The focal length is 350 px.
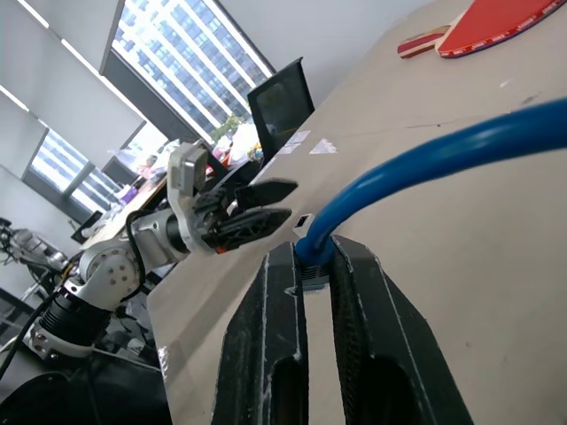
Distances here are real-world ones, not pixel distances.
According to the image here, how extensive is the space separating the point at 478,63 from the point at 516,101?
11.8 centimetres

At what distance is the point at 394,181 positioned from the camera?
0.06 m

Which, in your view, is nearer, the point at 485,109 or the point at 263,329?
the point at 263,329

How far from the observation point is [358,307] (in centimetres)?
6.5

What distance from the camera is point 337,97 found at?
0.67 m

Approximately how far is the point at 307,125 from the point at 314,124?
0.03 metres

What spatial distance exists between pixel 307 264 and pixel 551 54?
1.135 ft

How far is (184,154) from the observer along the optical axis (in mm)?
346

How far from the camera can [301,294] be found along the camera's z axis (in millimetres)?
71

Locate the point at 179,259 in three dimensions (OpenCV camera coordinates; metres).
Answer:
(-0.110, 0.053, 0.388)

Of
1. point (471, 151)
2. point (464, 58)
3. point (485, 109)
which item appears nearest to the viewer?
point (471, 151)

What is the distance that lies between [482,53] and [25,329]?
568mm

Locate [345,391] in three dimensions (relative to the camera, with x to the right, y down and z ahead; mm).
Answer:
(13, 35, 68)

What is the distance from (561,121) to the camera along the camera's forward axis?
4.6 centimetres

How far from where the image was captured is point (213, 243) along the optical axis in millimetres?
354

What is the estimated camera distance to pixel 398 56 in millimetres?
592

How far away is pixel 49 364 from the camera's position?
0.34m

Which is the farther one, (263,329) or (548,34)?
(548,34)

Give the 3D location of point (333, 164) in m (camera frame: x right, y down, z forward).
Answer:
(0.072, -0.064, 0.463)

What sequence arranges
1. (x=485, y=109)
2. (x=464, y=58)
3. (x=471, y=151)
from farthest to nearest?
(x=464, y=58) → (x=485, y=109) → (x=471, y=151)

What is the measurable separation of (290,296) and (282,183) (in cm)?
34.1

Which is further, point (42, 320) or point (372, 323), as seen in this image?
point (42, 320)

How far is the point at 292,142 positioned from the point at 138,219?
364mm
